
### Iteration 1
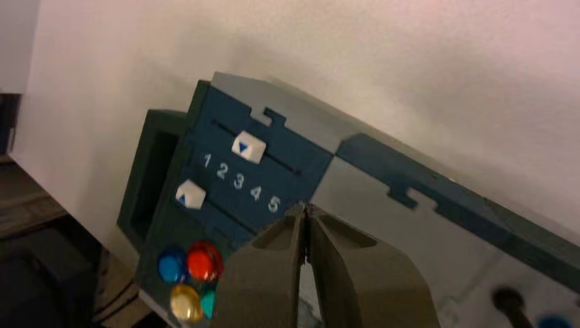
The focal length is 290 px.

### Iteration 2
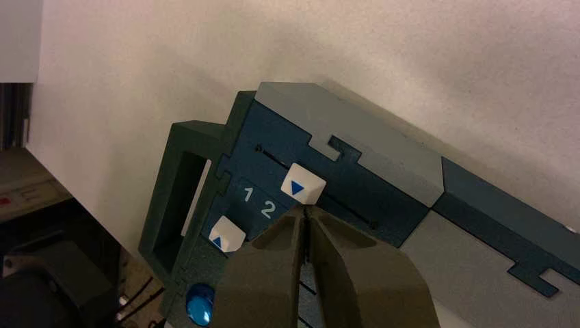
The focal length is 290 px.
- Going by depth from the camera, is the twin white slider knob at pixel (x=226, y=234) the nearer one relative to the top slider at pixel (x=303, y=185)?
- no
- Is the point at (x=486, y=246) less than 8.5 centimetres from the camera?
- no
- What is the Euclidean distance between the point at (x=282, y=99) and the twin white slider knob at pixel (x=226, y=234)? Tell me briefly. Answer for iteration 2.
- Estimated: 8.6 centimetres.
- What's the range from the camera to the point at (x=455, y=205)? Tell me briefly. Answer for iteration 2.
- The camera is 12.2 centimetres from the point at (x=455, y=205).
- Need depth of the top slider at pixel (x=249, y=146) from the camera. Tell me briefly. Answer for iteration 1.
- Estimated at 18.9 centimetres.
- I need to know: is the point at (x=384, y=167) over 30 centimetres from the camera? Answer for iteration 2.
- no
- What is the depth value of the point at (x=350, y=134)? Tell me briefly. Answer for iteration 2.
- Around 13.8 centimetres.
